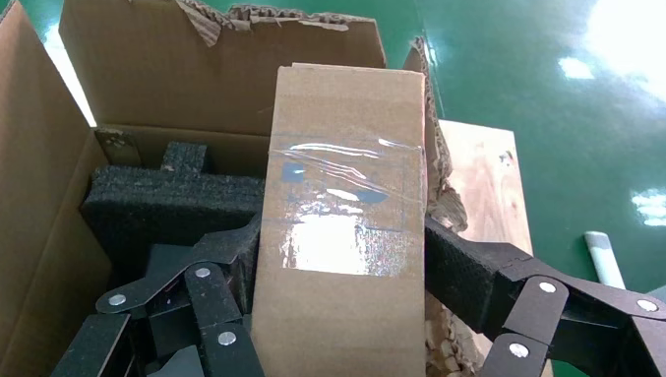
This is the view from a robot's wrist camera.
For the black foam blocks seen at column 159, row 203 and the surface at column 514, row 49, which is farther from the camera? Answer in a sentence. The farther one is the surface at column 514, row 49.
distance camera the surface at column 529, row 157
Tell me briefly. Roughly 1.50 m from the viewpoint.
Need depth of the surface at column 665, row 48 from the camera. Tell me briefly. Maybe 1.93 m.
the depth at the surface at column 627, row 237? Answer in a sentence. The camera is 1.42 m from the surface at column 627, row 237.
